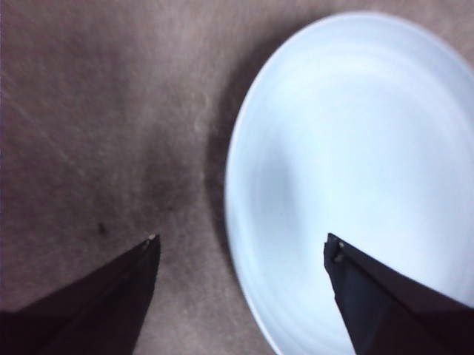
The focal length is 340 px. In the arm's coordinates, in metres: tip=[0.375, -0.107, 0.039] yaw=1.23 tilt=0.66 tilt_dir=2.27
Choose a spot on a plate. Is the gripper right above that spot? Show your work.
Plate: pixel (352, 140)
Spot straight below the gripper: (218, 246)
Offset right in the image ~ 0.080 m
Offset up in the image ~ 0.060 m
Image right, in the arm's axes = (cos(yaw), sin(yaw)) = (cos(1.23), sin(1.23)) = (0.334, 0.942)
Image up, in the arm's axes = (-sin(yaw), cos(yaw)) = (-0.942, 0.334)
Move = offset right * image right + offset up * image up = 0.080 * (0.334, 0.942) + 0.060 * (-0.942, 0.334) = (-0.030, 0.095) m
Goal = tip + move = (0.375, -0.107) + (-0.030, 0.095) = (0.345, -0.012) m
Length of the move = sqrt((-0.030)**2 + 0.095**2) = 0.100 m
Lined up (within 0.02 m)? 0.100 >= 0.02, so no
